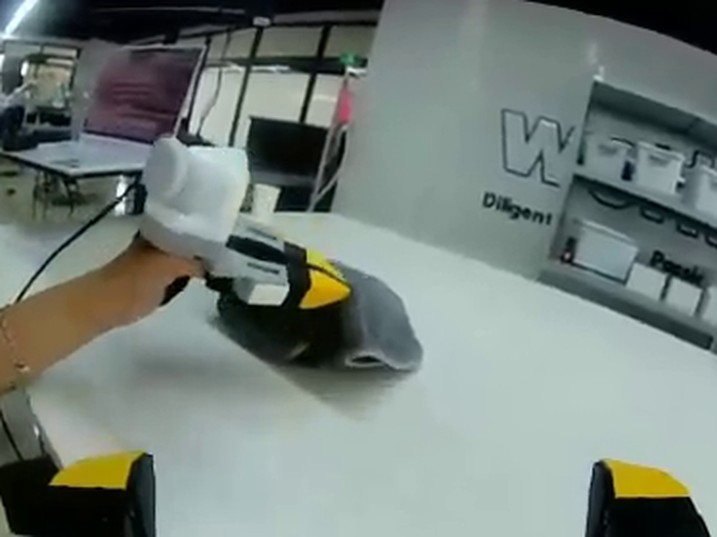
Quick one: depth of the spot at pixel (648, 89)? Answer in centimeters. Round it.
206 cm
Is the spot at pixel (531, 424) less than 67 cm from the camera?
yes
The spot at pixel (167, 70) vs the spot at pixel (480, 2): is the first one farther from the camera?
no
